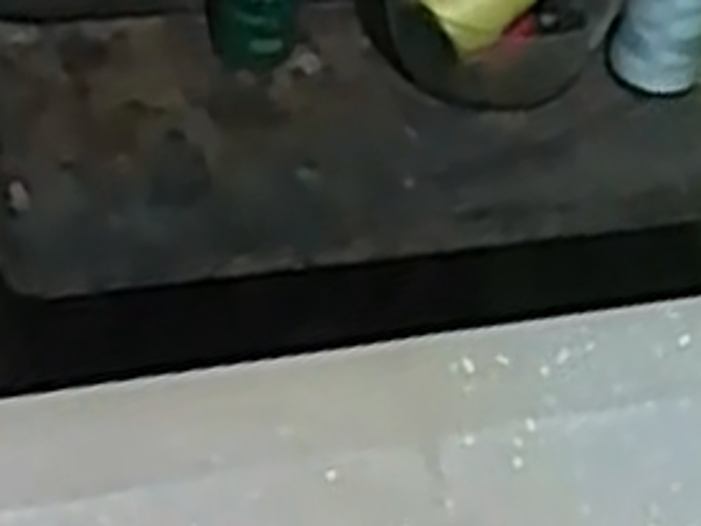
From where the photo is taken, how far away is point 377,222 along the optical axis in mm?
814

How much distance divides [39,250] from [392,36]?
0.20m

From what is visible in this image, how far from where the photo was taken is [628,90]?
89.5 cm

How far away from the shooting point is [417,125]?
85.5 centimetres

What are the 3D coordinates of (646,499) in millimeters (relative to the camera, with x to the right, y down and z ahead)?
(117, 93, 702)

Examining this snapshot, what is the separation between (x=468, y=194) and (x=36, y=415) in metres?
0.24

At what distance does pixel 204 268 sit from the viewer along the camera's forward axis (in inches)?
31.52

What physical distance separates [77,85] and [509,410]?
0.28 meters

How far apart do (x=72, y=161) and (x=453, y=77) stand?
183mm

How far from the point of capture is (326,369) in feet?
2.39

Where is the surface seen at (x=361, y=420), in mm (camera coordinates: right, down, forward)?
(5, 62, 710)

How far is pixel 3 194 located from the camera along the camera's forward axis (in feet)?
2.61

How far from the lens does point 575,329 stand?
75.6cm

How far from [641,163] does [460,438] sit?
8.42 inches

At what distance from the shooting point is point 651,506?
700mm

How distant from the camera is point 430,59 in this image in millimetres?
855

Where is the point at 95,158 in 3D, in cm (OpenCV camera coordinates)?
(-11.4, -4.6, 81.7)

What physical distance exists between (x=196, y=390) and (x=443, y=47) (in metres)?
0.23
